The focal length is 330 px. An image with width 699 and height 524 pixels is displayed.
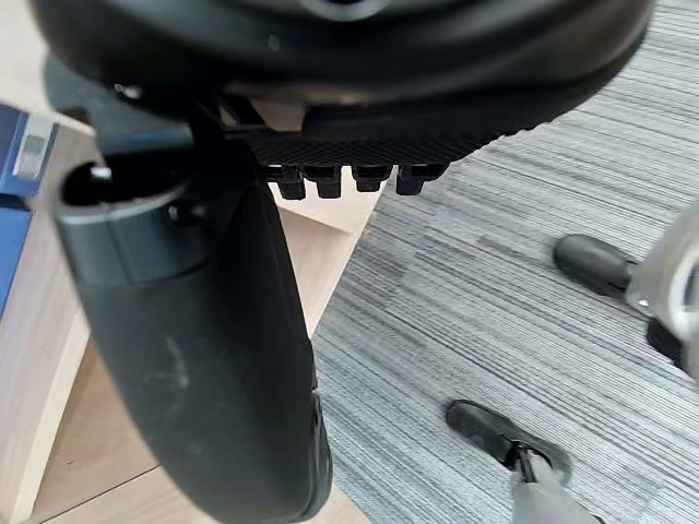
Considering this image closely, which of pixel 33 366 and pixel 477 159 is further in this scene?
pixel 477 159

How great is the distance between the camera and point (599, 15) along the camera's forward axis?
0.156 feet

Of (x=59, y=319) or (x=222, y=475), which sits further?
(x=59, y=319)

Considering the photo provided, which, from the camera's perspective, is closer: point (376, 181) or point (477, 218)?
point (376, 181)

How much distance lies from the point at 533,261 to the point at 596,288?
9.4cm

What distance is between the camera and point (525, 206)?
0.550 meters

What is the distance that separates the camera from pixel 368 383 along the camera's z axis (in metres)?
0.649

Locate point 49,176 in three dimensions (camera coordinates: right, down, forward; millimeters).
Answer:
(-307, -90, 327)

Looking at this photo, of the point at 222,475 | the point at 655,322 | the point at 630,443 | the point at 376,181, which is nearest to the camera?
the point at 222,475

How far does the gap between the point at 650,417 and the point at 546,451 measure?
15.2 cm

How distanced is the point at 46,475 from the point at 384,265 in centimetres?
56.1

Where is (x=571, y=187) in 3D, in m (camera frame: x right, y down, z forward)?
(0.344, -0.125, 0.524)

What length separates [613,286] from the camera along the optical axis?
0.480m

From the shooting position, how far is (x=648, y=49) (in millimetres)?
491

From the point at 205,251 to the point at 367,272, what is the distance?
0.613 metres

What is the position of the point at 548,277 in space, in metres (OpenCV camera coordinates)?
(0.310, 0.019, 0.530)

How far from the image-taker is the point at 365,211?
650 millimetres

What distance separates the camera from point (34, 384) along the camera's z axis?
328 millimetres

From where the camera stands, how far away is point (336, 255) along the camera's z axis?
0.658 metres

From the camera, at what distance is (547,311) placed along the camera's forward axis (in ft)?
1.732

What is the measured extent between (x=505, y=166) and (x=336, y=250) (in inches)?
13.30

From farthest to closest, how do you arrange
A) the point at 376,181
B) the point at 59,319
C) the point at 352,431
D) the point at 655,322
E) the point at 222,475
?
the point at 352,431
the point at 59,319
the point at 655,322
the point at 376,181
the point at 222,475

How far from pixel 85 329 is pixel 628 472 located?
719 millimetres
